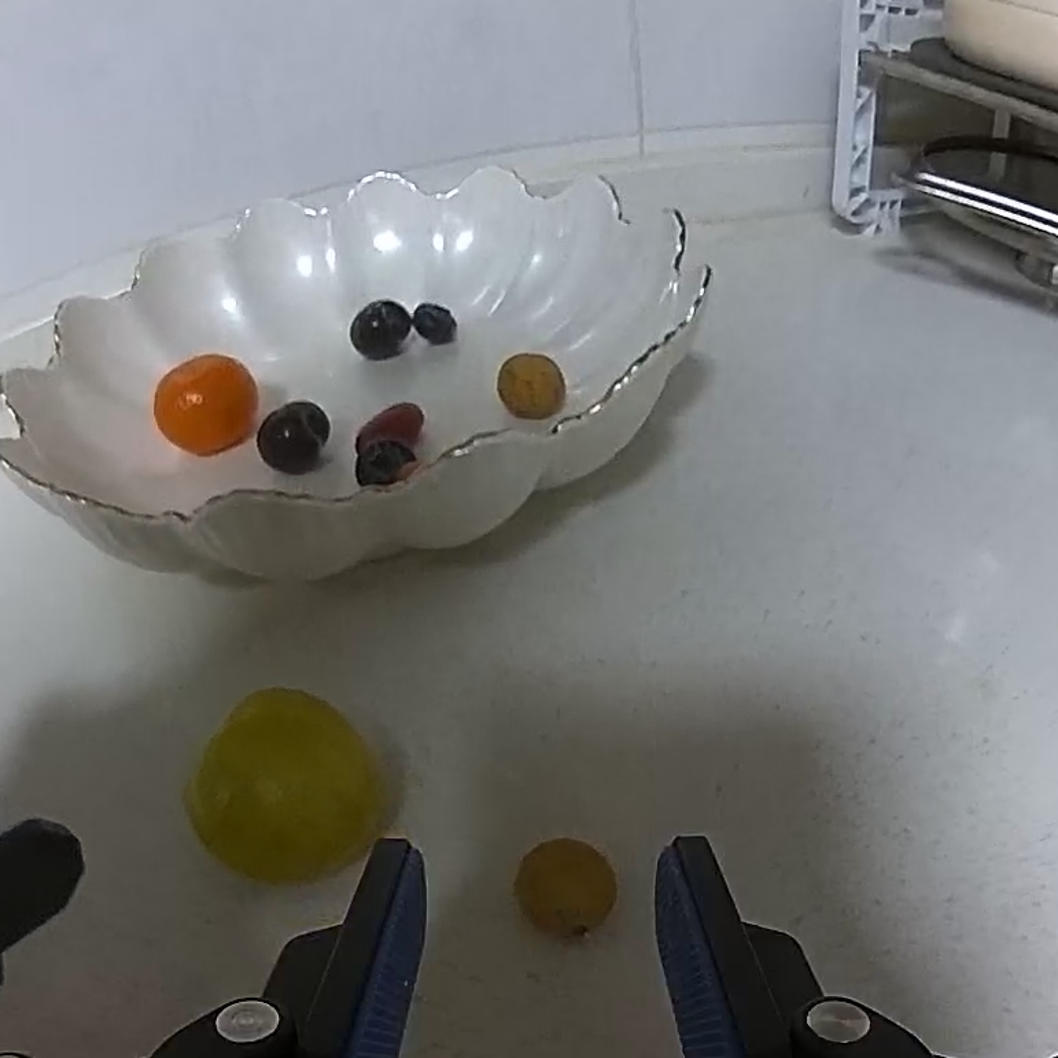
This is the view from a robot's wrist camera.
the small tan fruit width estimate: 2 centimeters
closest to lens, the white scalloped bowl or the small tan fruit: the small tan fruit
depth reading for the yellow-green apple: 18 centimeters
